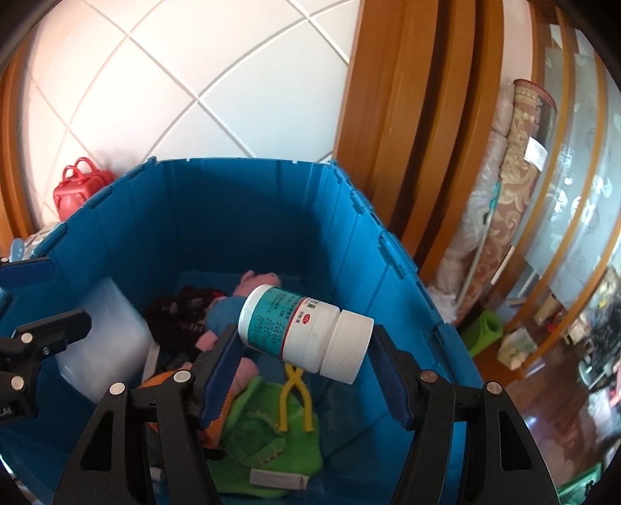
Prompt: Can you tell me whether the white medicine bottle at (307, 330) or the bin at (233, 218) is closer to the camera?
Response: white medicine bottle

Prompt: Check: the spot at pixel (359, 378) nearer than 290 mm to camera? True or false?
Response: True.

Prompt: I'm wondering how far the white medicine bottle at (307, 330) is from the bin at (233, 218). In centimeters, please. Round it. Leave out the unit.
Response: 47

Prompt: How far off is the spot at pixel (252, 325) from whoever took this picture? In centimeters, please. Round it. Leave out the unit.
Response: 10

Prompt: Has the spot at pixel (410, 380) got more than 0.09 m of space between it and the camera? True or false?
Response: False.

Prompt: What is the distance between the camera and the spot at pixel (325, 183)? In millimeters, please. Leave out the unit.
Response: 457

